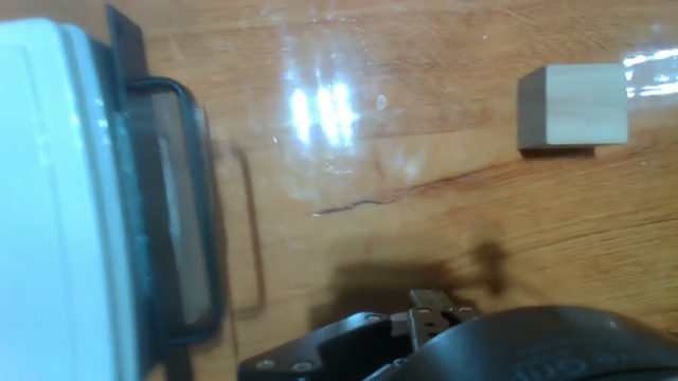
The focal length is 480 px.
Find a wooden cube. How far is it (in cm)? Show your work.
Location: (570, 94)
Opposite edges: (573, 65), (573, 147)
Span in the image = 147 - 65 = 82 px
True span ~ 6.0 cm
Distance from the camera = focal length * true span / span in the image = 480 * 6.0 / 82 = 35.1 cm
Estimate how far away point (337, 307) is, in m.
0.410
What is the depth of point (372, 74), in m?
0.404
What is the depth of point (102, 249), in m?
0.208
